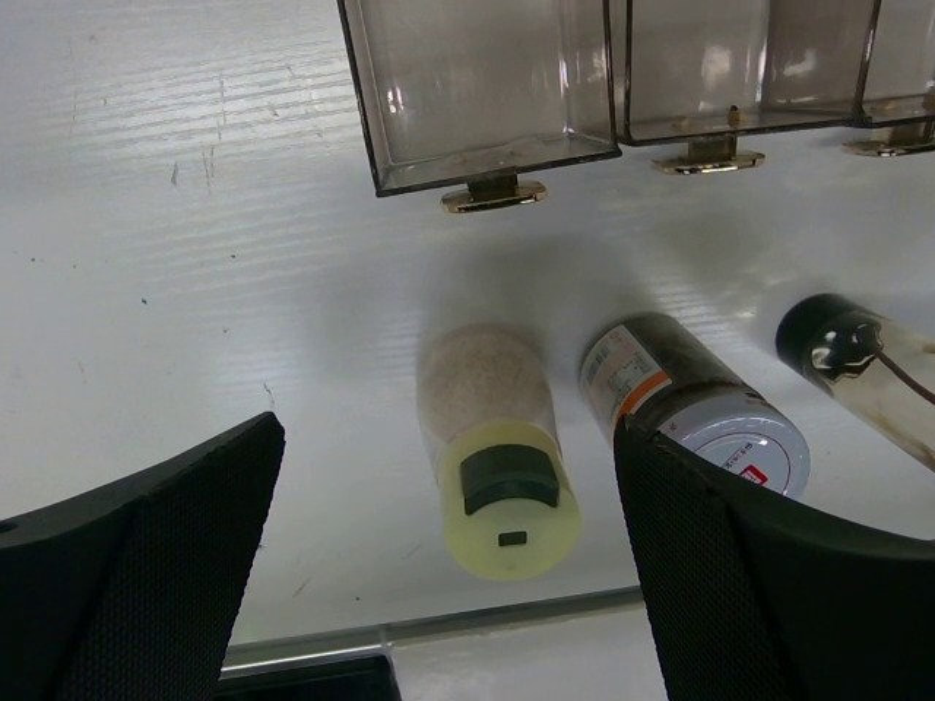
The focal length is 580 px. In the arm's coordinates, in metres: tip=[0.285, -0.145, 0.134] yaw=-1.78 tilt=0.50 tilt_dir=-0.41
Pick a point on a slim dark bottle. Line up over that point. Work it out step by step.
Slim dark bottle: at (871, 364)
Going straight down, the gripper lands at: (427, 289)
Error right in the image ≈ 0.183 m
Error up in the image ≈ -0.021 m
Image right, in the arm's axes = (cos(yaw), sin(yaw)) = (cos(-1.78), sin(-1.78)) = (-0.208, -0.978)
Image up, in the arm's axes = (-sin(yaw), cos(yaw)) = (0.978, -0.208)
Move = error right × image right + error up × image up = 0.183 × (-0.208, -0.978) + (-0.021) × (0.978, -0.208) = (-0.059, -0.175) m
Target = tip + move = (0.285, -0.145) + (-0.059, -0.175) = (0.226, -0.320) m
Length of the move = √((-0.059)² + (-0.175)²) = 0.185 m
Lined up before moving (within 0.02 m)? 0.185 ≥ 0.02, so no
